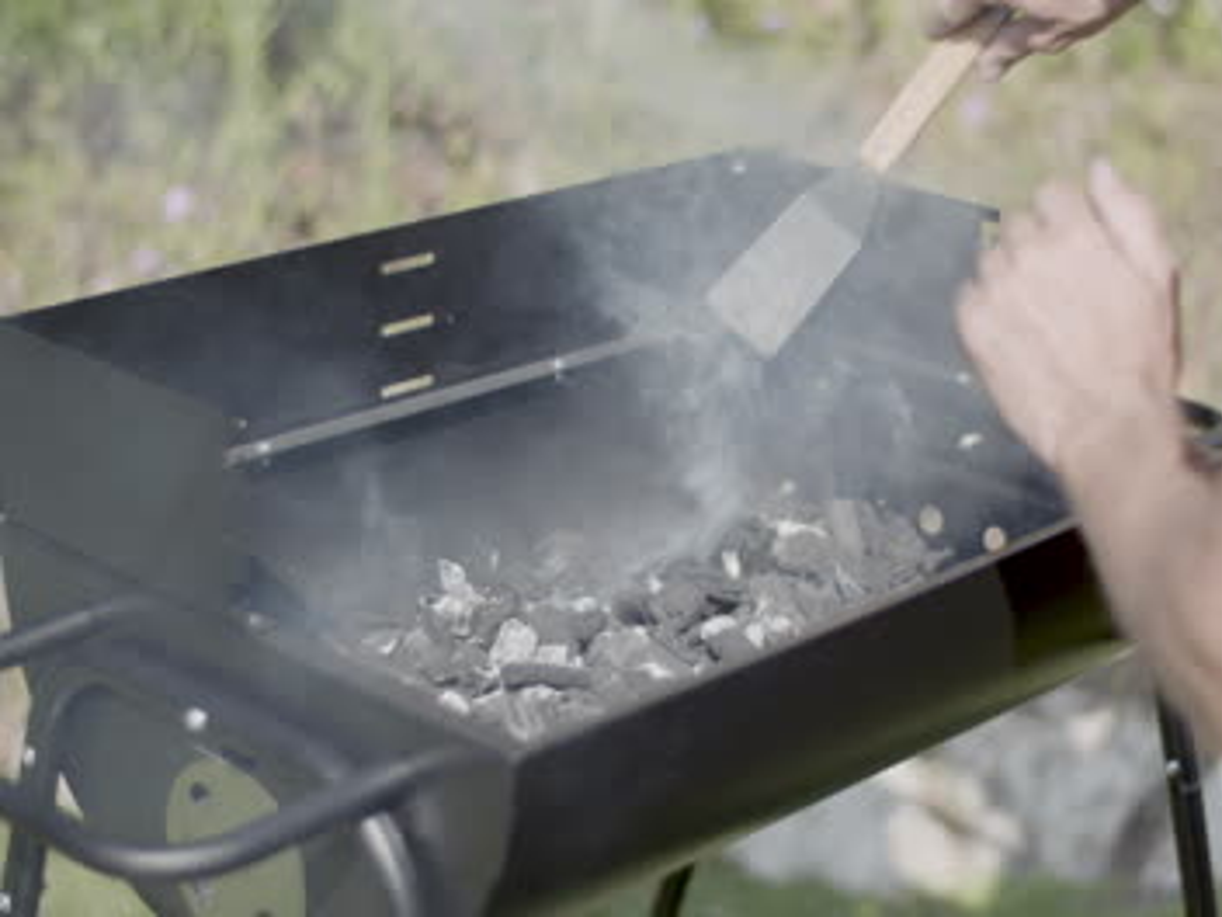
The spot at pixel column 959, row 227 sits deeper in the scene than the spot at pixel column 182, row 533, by 1.4 ft.
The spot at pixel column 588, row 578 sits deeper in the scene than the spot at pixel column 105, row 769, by 1.1 ft.
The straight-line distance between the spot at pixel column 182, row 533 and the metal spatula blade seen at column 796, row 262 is 1.4 ft.
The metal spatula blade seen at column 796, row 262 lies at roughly 6.3 ft from the camera.
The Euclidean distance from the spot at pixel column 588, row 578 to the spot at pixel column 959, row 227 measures 1.0 ft.
